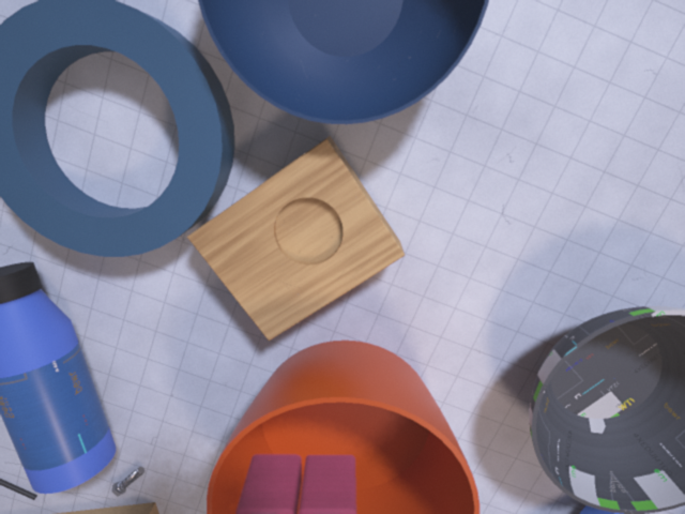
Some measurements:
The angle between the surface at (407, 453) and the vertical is 90°.
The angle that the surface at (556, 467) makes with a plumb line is 18°.
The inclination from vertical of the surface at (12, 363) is 73°.
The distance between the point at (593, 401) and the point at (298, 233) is 19.4 centimeters.
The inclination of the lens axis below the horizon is 73°.
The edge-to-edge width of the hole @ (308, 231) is 3.3 centimeters.
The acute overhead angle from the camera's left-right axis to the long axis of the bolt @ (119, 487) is 42°.
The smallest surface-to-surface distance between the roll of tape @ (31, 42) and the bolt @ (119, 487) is 14.2 centimeters.
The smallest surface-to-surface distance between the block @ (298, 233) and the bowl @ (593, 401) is 8.5 centimeters.
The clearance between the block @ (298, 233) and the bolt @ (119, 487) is 13.3 centimeters.
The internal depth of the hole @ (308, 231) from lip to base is 0.4 centimeters.
